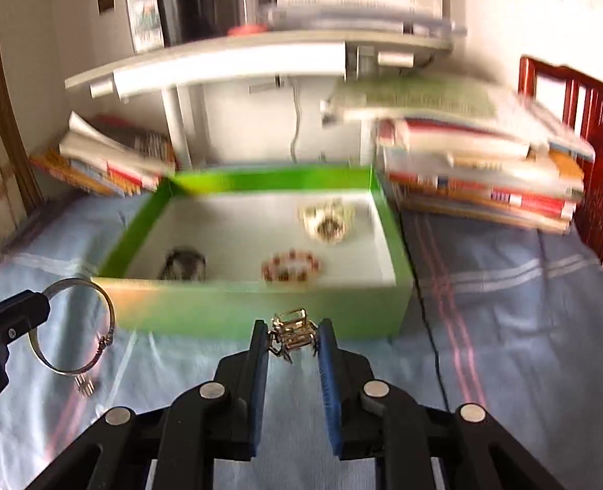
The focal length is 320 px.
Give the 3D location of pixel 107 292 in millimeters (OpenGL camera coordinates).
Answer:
(-174, -42, -246)

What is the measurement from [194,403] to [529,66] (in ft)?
2.35

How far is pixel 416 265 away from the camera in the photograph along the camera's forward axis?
34.3 cm

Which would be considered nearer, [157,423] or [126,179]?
[157,423]

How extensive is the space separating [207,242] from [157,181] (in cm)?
20.2

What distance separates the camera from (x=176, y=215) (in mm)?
411

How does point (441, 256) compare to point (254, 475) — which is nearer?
point (254, 475)

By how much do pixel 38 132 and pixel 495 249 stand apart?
0.83 metres

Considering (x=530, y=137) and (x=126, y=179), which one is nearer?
(x=530, y=137)

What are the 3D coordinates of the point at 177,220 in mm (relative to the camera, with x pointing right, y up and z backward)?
(-169, 34, -410)

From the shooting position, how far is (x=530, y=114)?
0.31 metres

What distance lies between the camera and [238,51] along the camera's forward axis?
10.03 inches

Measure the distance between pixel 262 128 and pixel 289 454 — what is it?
0.56 m

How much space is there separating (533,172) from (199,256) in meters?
0.43

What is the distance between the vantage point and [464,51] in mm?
464

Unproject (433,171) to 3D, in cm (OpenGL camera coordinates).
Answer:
(16.2, 9.0, -35.9)

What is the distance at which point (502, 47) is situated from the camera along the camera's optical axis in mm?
439

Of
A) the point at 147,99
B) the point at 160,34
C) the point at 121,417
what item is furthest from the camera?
the point at 147,99

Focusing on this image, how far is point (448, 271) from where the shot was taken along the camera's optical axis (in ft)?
1.08

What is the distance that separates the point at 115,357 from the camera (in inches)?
10.25

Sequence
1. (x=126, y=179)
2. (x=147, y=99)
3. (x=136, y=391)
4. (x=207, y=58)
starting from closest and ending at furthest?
(x=136, y=391) → (x=207, y=58) → (x=126, y=179) → (x=147, y=99)

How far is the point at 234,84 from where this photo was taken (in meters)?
0.54

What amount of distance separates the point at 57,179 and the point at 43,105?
17.4 centimetres
